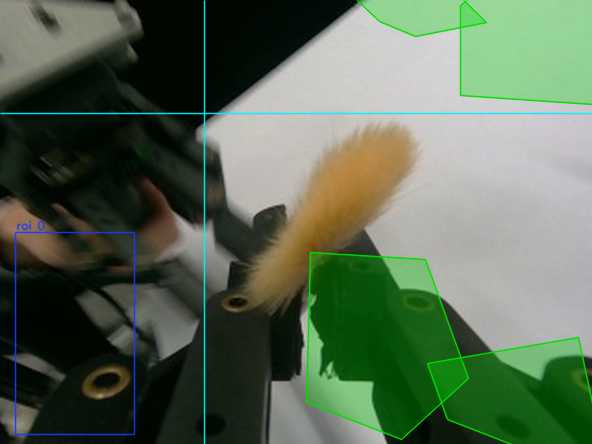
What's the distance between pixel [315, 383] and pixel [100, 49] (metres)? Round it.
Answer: 0.20 metres
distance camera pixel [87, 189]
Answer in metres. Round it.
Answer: 0.18 metres
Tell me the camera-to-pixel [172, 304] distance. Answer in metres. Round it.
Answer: 0.33 metres
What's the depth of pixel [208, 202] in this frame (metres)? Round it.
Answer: 0.18 metres
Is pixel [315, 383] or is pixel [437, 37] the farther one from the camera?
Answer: Pixel [437, 37]
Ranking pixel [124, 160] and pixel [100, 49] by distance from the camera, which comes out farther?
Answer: Pixel [124, 160]
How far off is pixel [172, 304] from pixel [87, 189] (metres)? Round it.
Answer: 0.17 metres
